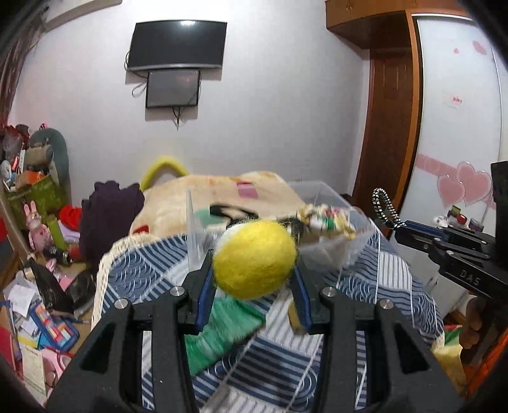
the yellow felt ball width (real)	1.8 in
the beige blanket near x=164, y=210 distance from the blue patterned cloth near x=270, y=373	23.3 in
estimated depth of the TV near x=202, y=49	42.2 in
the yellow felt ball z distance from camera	3.7 in
